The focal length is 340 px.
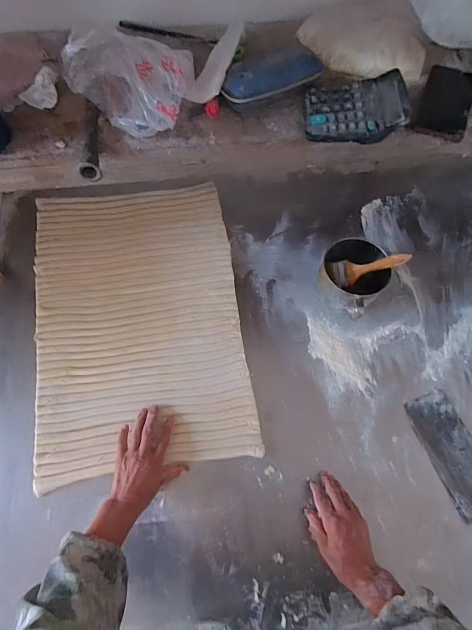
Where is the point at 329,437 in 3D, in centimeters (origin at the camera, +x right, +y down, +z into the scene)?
(18.9, 24.6, 68.3)

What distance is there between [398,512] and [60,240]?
955 millimetres

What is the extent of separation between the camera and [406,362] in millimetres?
736

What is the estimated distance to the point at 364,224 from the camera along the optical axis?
88.0cm

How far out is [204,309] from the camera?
76.2 cm

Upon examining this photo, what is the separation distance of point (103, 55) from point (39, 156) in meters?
0.176

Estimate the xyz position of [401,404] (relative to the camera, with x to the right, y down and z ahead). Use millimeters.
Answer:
(344, 186, 704)

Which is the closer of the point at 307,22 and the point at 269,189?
the point at 307,22

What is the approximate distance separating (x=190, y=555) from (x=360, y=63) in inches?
35.62

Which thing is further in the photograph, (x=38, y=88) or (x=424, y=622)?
(x=38, y=88)

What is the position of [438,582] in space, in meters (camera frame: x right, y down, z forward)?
(0.353, 0.467, 0.592)

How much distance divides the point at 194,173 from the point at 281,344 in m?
0.395

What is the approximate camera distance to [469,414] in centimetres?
69.7

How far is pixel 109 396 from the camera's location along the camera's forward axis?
0.697m

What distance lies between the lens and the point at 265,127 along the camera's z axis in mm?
544

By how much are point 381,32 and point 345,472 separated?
78.6 centimetres

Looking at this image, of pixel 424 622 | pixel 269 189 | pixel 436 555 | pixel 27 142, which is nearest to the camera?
pixel 424 622

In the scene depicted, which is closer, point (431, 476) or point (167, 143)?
point (167, 143)

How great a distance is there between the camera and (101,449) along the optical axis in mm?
654

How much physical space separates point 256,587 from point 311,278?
62.2cm

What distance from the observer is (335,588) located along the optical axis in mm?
590

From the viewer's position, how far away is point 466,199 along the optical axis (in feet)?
2.967

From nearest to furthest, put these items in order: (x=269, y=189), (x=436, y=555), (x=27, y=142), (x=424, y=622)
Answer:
(x=424, y=622) → (x=27, y=142) → (x=436, y=555) → (x=269, y=189)
